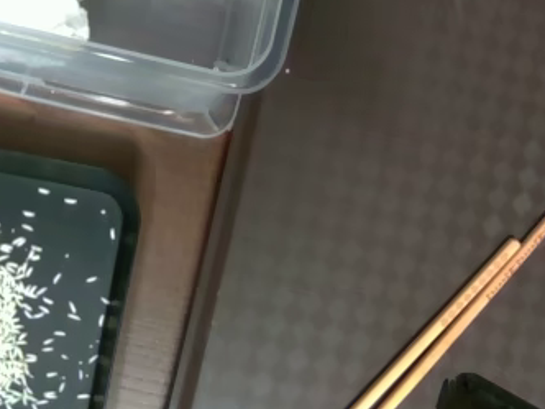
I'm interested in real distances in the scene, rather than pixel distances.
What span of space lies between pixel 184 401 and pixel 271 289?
0.082m

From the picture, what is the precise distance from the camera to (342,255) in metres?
0.330

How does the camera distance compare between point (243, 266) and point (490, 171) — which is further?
point (490, 171)

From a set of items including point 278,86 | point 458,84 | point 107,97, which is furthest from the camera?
point 458,84

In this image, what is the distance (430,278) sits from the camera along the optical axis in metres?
0.343

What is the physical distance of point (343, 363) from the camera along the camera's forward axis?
0.327 meters

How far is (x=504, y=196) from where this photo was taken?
0.358m

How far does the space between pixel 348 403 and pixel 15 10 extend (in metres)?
0.288

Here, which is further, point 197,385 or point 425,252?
point 425,252

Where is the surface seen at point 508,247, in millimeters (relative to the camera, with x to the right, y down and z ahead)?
(149, 27, 357)

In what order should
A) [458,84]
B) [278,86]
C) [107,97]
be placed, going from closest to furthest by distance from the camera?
1. [107,97]
2. [278,86]
3. [458,84]

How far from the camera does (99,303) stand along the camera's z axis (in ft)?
0.969

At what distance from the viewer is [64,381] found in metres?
0.288

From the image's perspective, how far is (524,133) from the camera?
0.364 meters

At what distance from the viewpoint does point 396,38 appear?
346 millimetres

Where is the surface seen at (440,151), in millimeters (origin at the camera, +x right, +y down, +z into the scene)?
(104, -33, 349)

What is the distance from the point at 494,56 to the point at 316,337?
21.4 cm

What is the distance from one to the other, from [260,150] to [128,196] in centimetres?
8.2

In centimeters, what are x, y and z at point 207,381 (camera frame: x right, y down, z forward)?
(-3.8, 10.4, 30.7)

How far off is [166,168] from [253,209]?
0.057 metres

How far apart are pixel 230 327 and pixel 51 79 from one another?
0.574 ft

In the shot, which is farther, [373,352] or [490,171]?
[490,171]

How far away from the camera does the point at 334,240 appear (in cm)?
32.9
